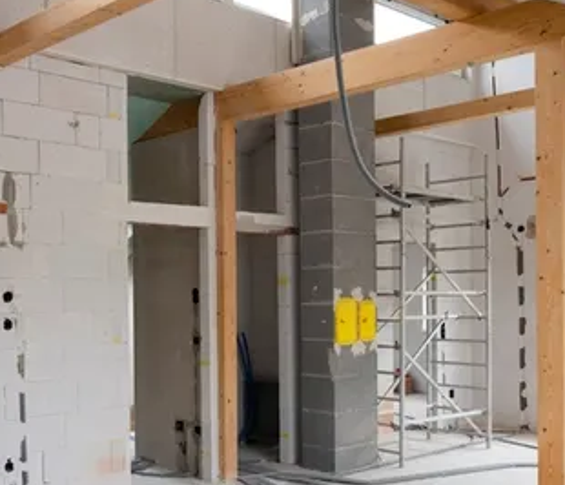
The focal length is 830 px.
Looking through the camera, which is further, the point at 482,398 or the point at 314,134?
the point at 482,398

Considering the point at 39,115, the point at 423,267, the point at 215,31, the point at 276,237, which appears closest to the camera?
the point at 39,115

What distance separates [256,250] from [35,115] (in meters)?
3.10

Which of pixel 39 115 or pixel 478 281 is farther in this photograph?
pixel 478 281

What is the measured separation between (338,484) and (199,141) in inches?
98.0

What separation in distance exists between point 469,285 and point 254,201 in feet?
8.79

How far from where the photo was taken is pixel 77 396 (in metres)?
4.77

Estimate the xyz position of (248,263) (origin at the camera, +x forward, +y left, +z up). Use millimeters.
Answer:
(7377, 316, -183)

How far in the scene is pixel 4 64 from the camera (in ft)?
14.2

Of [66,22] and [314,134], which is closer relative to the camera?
[66,22]

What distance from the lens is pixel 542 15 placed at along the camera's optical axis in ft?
13.5

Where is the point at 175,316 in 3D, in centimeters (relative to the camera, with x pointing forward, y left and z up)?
(597, 78, -53)

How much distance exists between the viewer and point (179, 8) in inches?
214

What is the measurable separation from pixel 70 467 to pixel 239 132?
306 centimetres

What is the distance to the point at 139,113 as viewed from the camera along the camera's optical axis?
6161 millimetres

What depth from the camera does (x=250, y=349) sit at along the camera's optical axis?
729 centimetres

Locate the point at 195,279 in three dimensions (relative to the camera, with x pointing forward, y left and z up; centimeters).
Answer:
(579, 62, -26)

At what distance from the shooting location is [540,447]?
14.2ft

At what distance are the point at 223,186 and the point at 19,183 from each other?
160 centimetres

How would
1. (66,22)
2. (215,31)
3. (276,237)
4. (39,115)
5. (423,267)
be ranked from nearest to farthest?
(66,22) → (39,115) → (215,31) → (276,237) → (423,267)

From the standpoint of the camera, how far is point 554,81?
13.9 ft

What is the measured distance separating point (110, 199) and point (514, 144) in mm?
4679

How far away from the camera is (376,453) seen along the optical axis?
6441 millimetres
